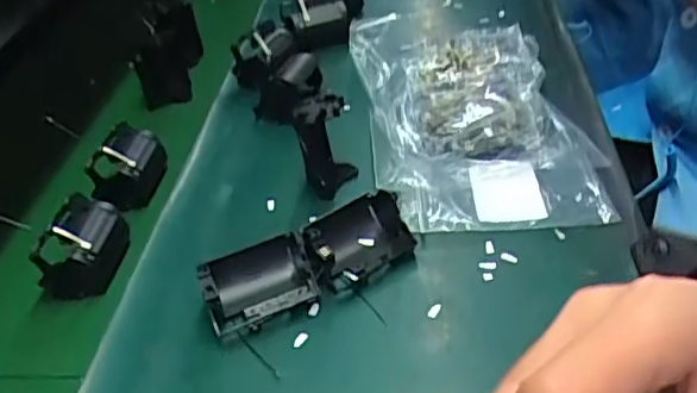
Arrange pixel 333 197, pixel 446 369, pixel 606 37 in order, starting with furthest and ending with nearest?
pixel 606 37, pixel 333 197, pixel 446 369

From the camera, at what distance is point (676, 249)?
31.0 centimetres

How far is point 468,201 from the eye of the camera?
1.737ft

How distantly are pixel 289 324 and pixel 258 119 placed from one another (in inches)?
10.02

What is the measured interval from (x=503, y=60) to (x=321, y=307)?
0.362 metres

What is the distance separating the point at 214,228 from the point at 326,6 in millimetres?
331

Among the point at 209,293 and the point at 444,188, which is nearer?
the point at 209,293

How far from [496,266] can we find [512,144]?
133mm

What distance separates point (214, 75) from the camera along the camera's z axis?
0.757 meters

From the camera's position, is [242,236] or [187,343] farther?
[242,236]

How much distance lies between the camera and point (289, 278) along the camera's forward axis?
46.8 centimetres

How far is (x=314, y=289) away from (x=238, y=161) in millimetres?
185

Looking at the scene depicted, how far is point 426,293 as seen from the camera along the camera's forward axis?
459 mm

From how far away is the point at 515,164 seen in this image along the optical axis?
543 millimetres

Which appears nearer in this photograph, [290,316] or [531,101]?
[290,316]

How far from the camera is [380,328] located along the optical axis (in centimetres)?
44.3

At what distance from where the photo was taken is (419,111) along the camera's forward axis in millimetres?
636

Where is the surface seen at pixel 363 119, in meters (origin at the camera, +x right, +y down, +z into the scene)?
(0.015, -0.076, 0.686)

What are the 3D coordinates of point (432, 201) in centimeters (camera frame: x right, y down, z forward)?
(6.3, 0.4, 52.0)

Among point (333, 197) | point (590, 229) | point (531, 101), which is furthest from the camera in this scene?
point (531, 101)

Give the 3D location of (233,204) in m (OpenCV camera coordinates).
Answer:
(-0.094, 0.006, 0.568)

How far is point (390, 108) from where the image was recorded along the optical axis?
25.16 inches
